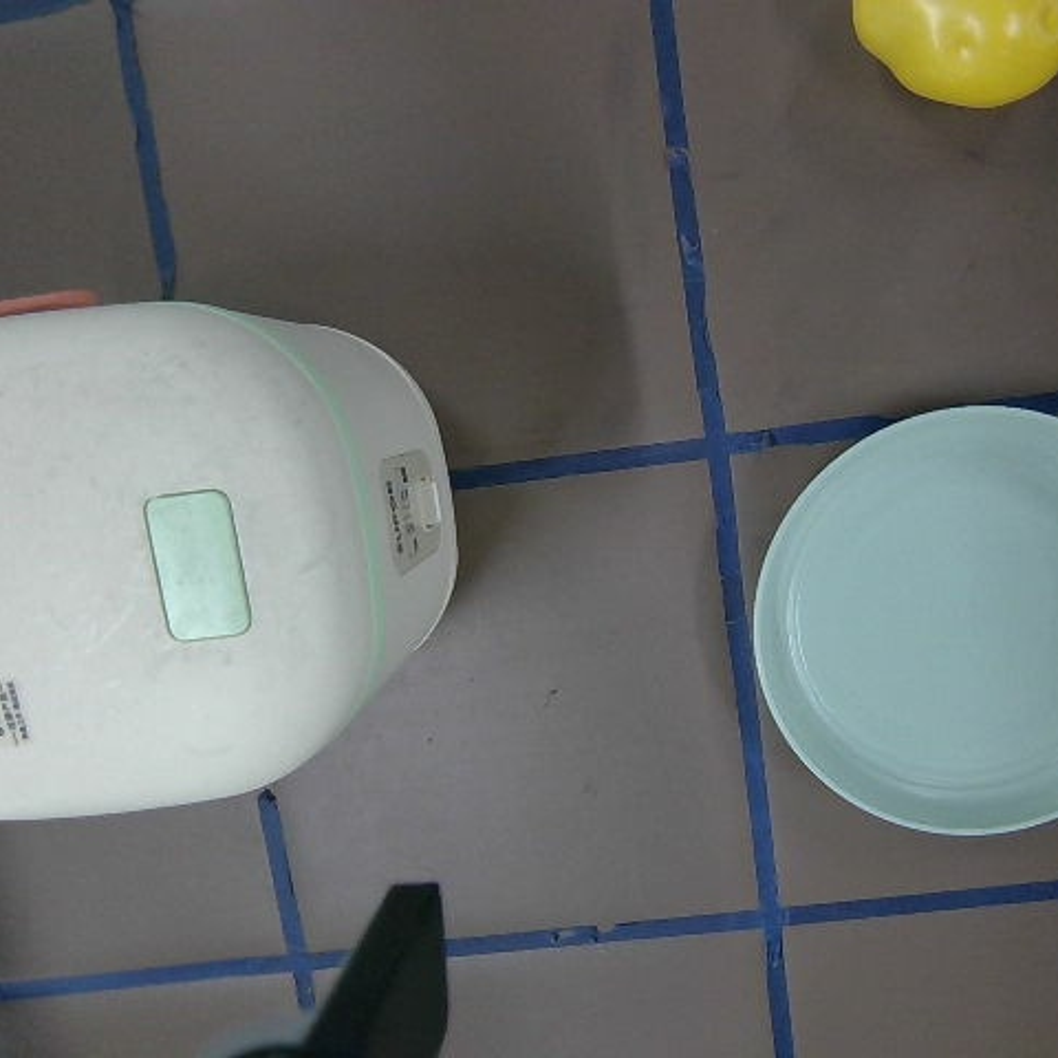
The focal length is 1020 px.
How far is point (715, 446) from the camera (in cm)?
48.2
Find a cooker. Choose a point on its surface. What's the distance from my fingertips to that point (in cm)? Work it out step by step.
Where the fingertips would meet: pixel (750, 905), depth ≈ 16.0 cm
Cooker: pixel (184, 563), depth ≈ 30.8 cm
Ahead = object depth - fingertip depth = 30.8 - 16.0 = 14.8 cm
Right of the fingertips ≈ -16.1 cm
Down from the fingertips ≈ -4.8 cm
Total distance = √(ahead² + right² + down²) = √(14.8² + (-16.1)² + (-4.8)²) = 22.4 cm
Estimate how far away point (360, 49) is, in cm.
46.2
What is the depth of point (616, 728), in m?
0.506
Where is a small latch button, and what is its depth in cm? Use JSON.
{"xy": [415, 508], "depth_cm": 38.8}
